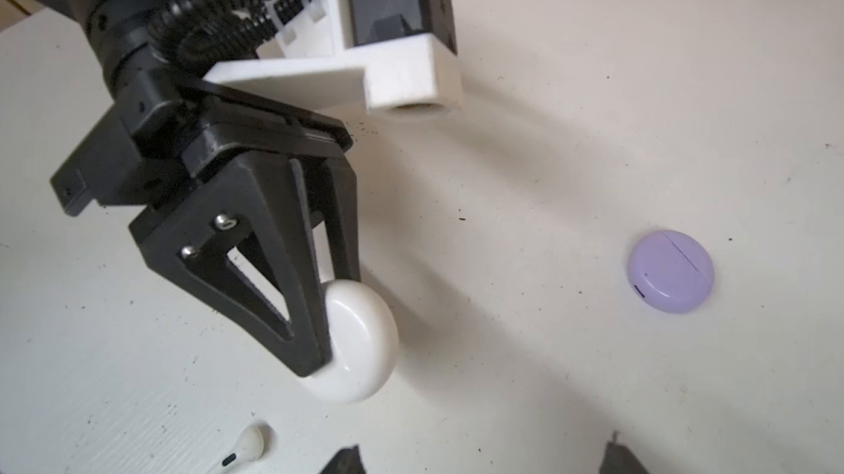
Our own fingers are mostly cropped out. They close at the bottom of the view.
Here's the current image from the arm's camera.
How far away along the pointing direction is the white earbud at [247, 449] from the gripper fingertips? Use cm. Approx. 8.2 cm
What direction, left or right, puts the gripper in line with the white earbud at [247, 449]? Left
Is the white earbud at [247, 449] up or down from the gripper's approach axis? Down
